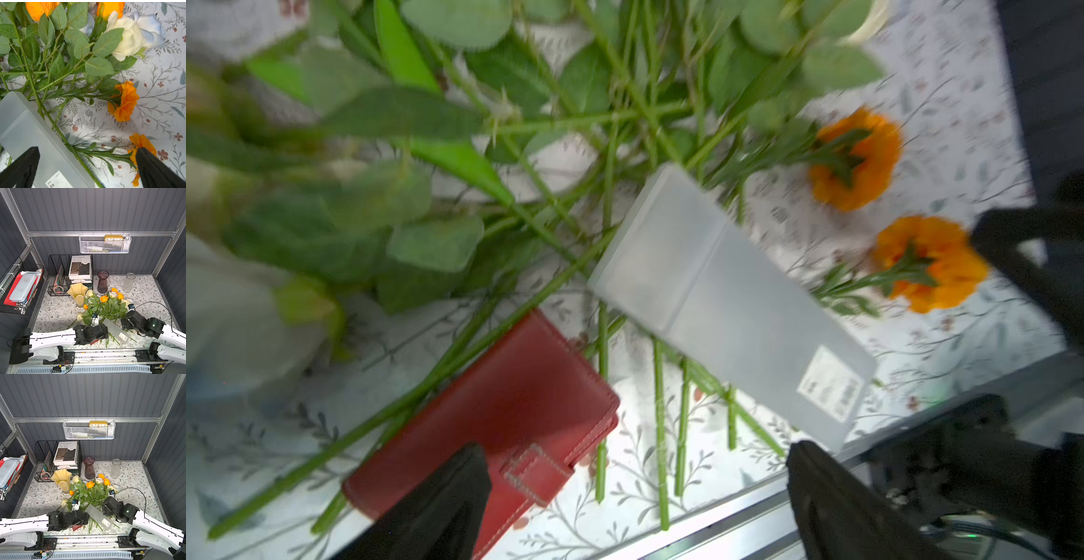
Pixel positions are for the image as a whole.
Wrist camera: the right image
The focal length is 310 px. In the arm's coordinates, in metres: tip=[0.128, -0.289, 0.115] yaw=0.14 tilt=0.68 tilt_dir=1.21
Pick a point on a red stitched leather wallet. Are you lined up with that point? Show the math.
Red stitched leather wallet: at (501, 418)
Spot straight below the gripper: (583, 398)
Gap right in the picture ≈ -0.040 m
Gap up in the picture ≈ -0.004 m
Picture right, in the arm's axes = (cos(yaw), sin(yaw)) = (cos(0.14), sin(0.14)) = (0.990, 0.140)
Picture up, in the arm's axes = (-sin(yaw), cos(yaw)) = (-0.140, 0.990)
Move = gap right × picture right + gap up × picture up = -0.040 × (0.990, 0.140) + (-0.004) × (-0.140, 0.990) = (-0.039, -0.010) m
New position = tip + move = (0.128, -0.289) + (-0.039, -0.010) = (0.089, -0.299) m
Length of the move = √((-0.039)² + (-0.010)²) = 0.040 m
Lined up (within 0.02 m)? 0.040 ≥ 0.02, so no
